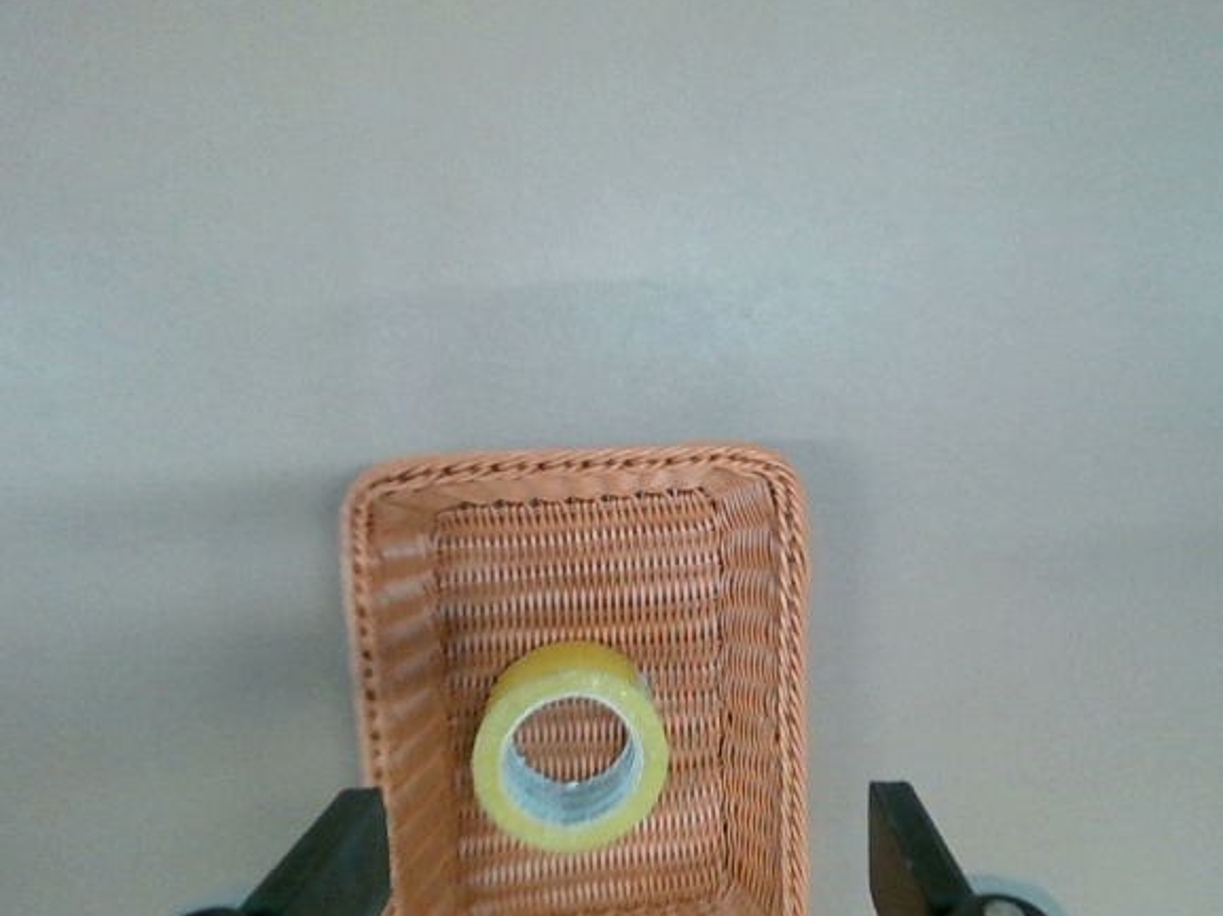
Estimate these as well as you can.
Operator: is the tape @ <557, 815> over 6 centimeters wide
Robot: Yes
Operator: How far is it from the basket @ <665, 555> over to the tape @ <557, 815>?
Robot: 16.4 centimeters
Operator: Where along the depth axis is the basket @ <665, 555>, counting from the camera?
Robot: 49.5 centimeters
